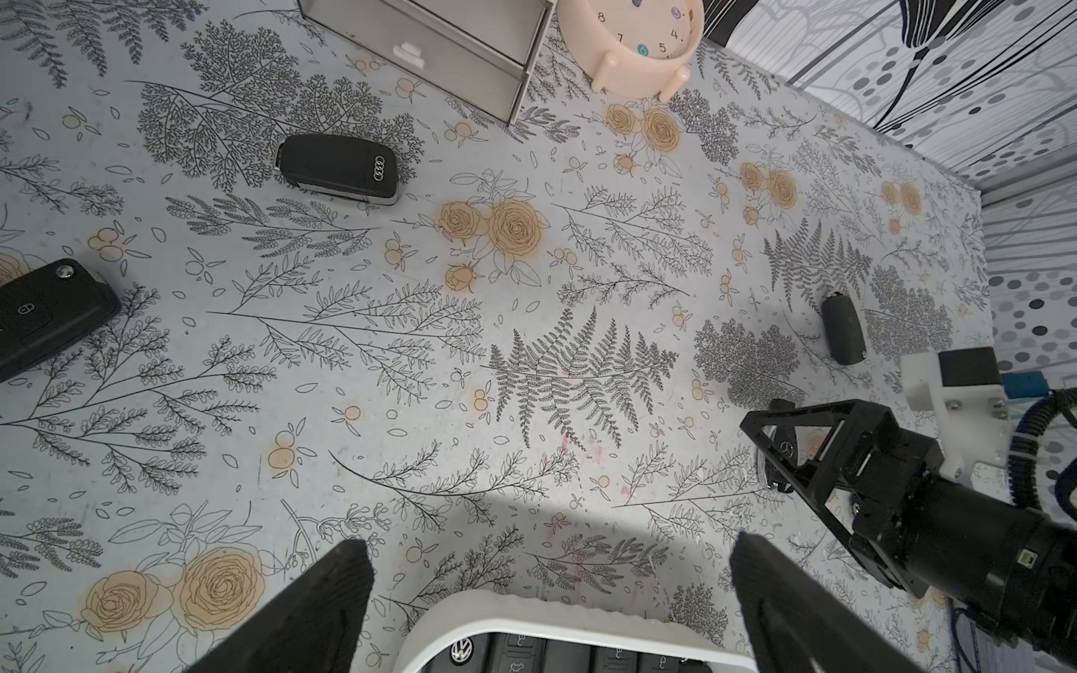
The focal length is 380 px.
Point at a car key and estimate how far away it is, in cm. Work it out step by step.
Position in the image: (345, 166)
Edges: (333, 194), (344, 136)
Apparent size = sqrt((344 - 333)**2 + (194 - 136)**2) = 59 px
True size ~ 3.5 cm
Distance = focal length * true size / apparent size = 380 * 3.5 / 59 = 22.5 cm
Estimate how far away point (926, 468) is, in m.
0.214
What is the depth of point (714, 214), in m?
0.352
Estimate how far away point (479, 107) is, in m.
0.283
